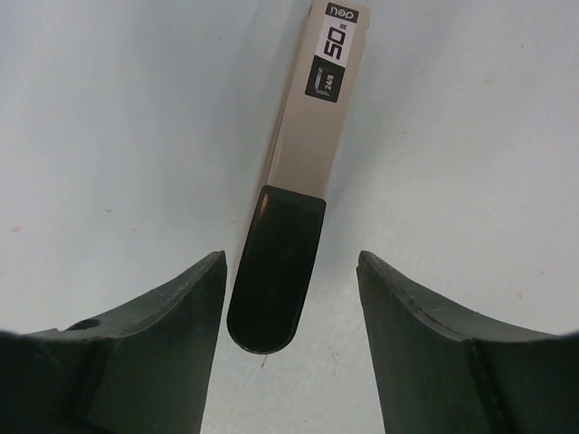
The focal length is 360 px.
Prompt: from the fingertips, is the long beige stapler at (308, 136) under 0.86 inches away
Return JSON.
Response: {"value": false}

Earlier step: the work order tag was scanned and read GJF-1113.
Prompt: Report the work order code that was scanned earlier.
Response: The work order code scanned earlier was GJF-1113.

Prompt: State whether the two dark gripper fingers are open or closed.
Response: The gripper fingers are open, with a gap between them.

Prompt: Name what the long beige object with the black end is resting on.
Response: A pale, flat surface

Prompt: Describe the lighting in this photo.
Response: The lighting is soft and rather dim, with only faint shadows on the surface.

